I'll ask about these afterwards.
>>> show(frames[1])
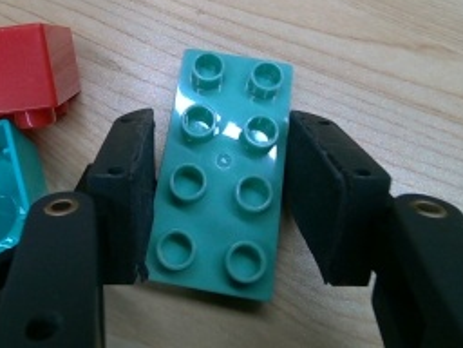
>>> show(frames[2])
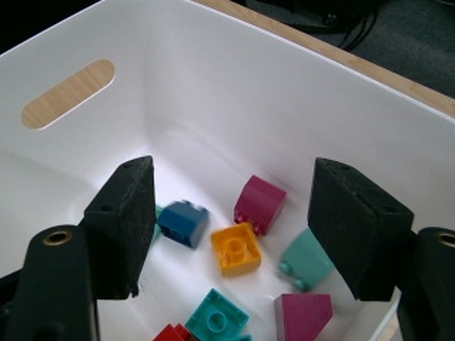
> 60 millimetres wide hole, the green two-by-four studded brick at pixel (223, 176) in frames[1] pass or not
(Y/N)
Y
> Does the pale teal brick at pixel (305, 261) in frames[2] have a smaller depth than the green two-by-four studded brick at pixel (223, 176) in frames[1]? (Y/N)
N
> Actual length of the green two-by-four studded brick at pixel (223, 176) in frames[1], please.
~57 millimetres
